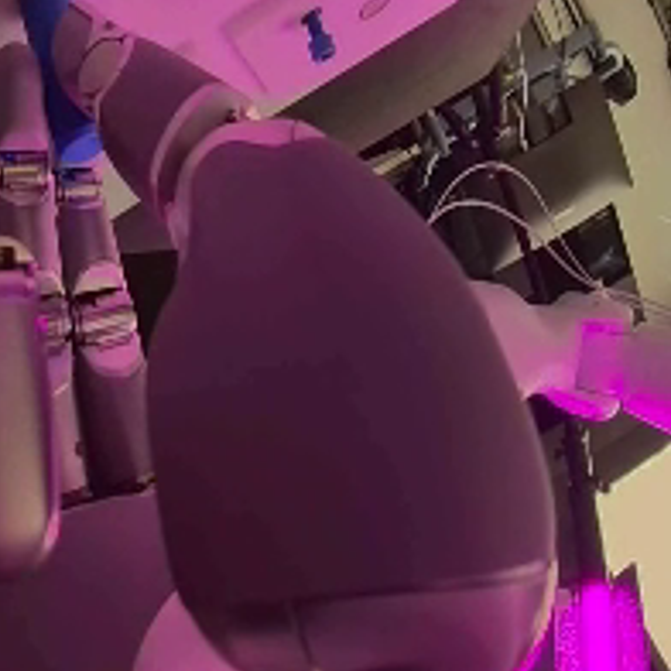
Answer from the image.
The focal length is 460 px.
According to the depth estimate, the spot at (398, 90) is 501 mm from the camera.
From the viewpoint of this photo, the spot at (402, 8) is 273 mm away.
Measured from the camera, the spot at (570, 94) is 1523 mm away.
